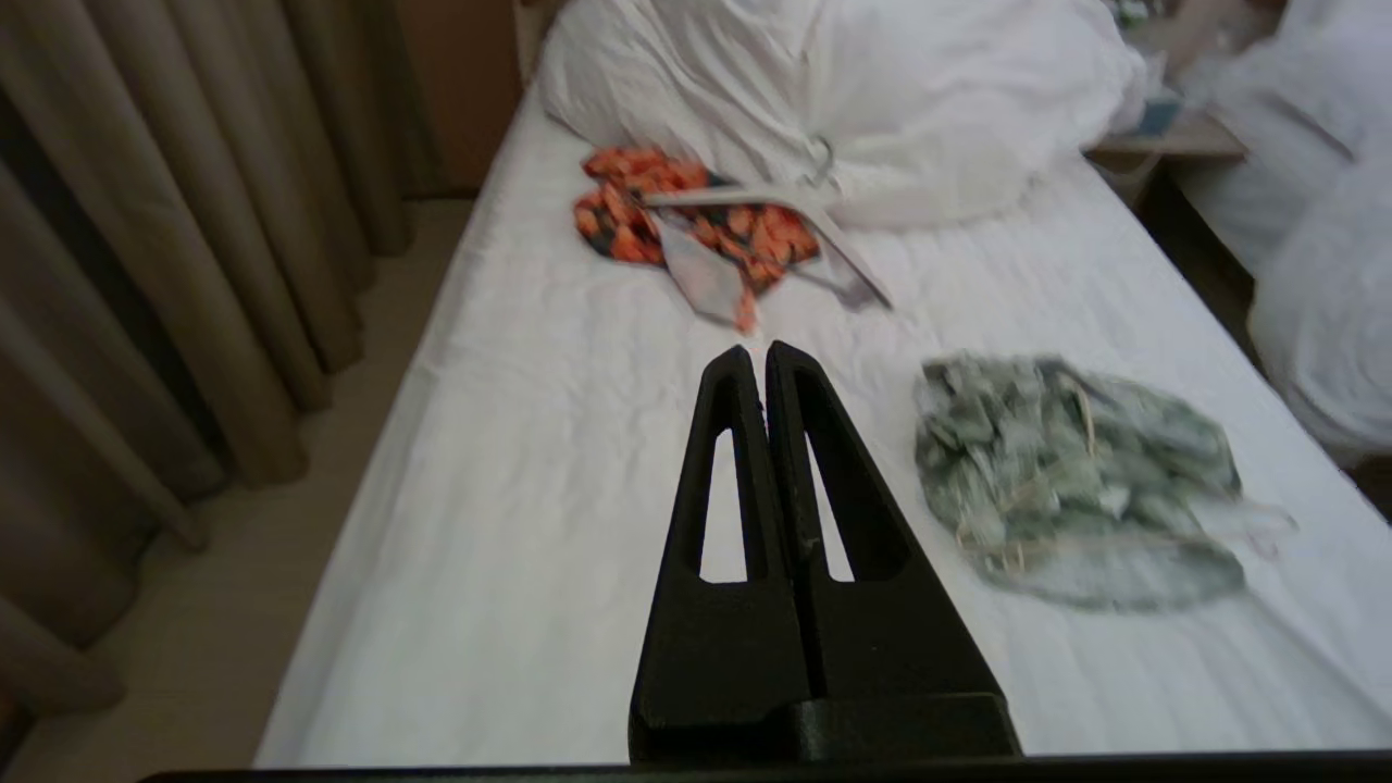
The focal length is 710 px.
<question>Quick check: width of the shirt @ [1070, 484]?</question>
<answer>~36.7 cm</answer>
